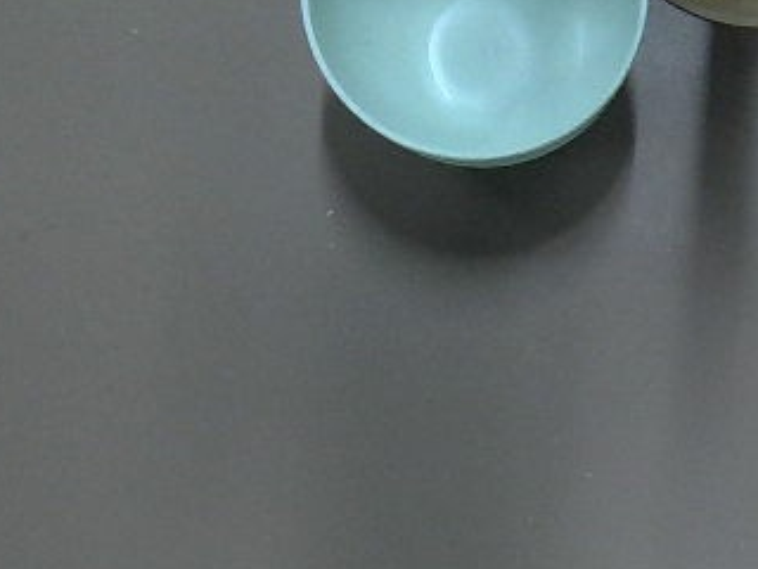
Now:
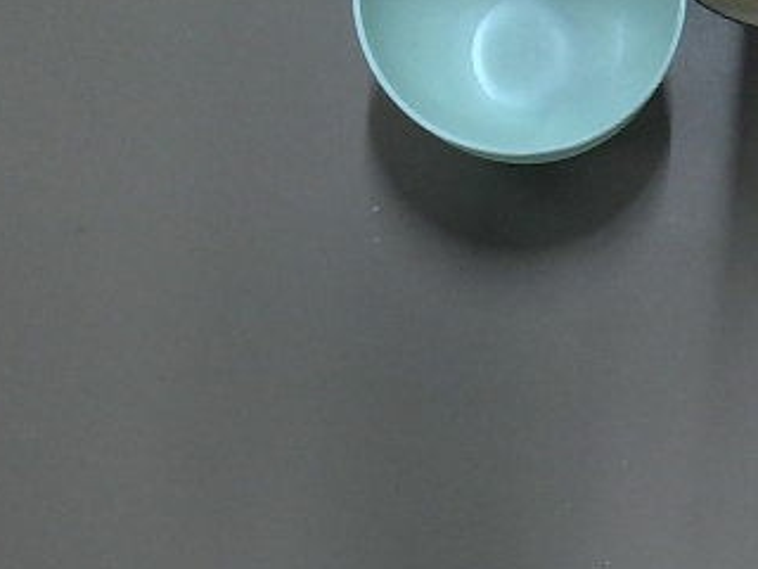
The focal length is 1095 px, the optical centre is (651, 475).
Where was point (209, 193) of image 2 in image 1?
[158, 197]
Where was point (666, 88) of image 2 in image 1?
[630, 88]
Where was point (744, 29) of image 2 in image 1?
[711, 26]
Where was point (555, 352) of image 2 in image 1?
[517, 361]
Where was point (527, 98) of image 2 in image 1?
[485, 99]
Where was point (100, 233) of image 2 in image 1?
[45, 239]
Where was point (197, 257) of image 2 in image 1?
[146, 263]
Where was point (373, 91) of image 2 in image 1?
[325, 92]
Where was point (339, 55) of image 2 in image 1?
[293, 54]
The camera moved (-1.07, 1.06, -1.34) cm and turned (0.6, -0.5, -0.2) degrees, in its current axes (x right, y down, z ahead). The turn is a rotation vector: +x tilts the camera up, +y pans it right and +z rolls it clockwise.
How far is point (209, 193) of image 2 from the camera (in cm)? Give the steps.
Same point in image 1: (158, 197)
Lens distortion: small
Corrected for the turn = (158, 197) rotated by (-0.6, 0.5, 0.2) degrees = (172, 209)
Disparity in x = 172 - 209 = -37 px
Pixels from centre = 172 - 651 = -479 px
Depth = (focal length * move right - pixels from centre * move ahead) / disparity = (1095 * (-1.07) - (-479) * (-1.34)) / (-37) = (-1171.65 - 641.86) / (-37) = -1813.51 / (-37) = 49.0 cm
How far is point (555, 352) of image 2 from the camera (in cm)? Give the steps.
Same point in image 1: (517, 361)
Lens distortion: small
Corrected for the turn = (517, 361) rotated by (-0.6, 0.5, 0.2) degrees = (527, 372)
Disparity in x = 527 - 555 = -28 px
Pixels from centre = 527 - 651 = -124 px
Depth = (focal length * move right - pixels from centre * move ahead) / disparity = (1095 * (-1.07) - (-124) * (-1.34)) / (-28) = (-1171.65 - 166.16) / (-28) = -1337.81 / (-28) = 47.8 cm
